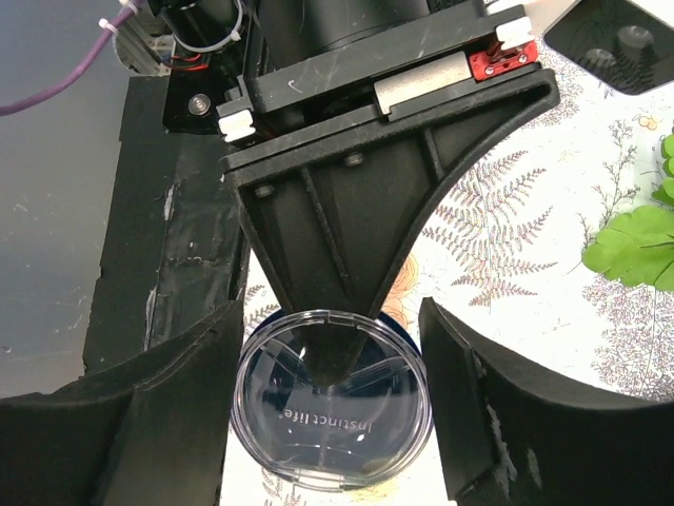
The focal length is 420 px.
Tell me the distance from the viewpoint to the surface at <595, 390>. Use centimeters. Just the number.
7.3

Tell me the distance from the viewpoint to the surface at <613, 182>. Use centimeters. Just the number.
30.3

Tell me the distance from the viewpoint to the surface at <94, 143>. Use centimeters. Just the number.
37.3

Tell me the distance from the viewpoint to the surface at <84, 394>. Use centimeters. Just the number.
6.7

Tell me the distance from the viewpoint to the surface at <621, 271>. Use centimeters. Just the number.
29.0

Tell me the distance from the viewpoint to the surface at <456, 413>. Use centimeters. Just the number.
10.3

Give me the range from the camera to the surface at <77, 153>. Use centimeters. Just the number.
37.4

